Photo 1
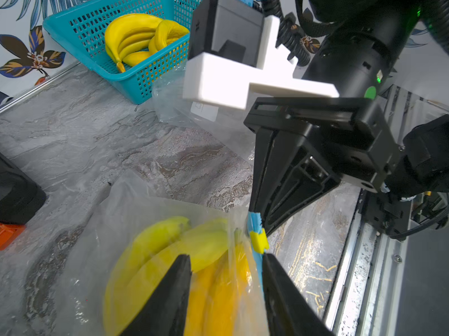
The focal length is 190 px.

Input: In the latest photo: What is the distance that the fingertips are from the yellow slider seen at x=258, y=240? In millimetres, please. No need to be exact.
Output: 39
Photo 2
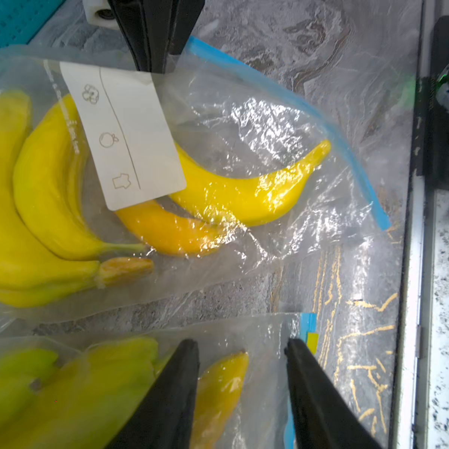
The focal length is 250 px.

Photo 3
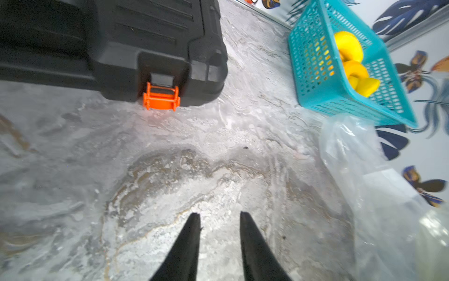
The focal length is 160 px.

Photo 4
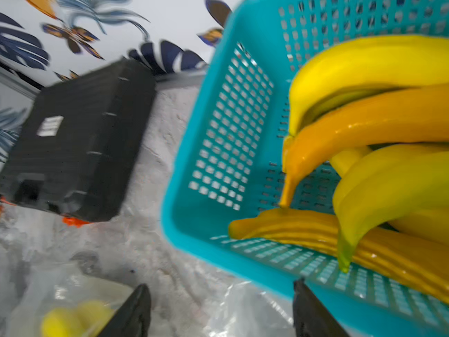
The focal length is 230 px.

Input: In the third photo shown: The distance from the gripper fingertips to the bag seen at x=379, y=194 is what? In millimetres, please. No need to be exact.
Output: 310
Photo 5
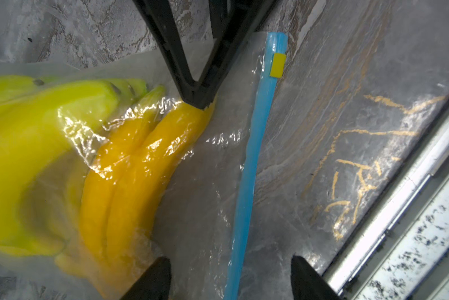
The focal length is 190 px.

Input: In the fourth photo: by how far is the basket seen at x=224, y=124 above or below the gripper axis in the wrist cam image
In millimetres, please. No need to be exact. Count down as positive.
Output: -14
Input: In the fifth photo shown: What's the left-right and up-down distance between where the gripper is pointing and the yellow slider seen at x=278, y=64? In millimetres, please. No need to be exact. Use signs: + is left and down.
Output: (-35, -84)
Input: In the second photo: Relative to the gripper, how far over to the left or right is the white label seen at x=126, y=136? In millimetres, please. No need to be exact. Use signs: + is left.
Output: 65
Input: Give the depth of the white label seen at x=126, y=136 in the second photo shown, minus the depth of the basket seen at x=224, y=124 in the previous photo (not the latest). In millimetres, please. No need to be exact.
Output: -107
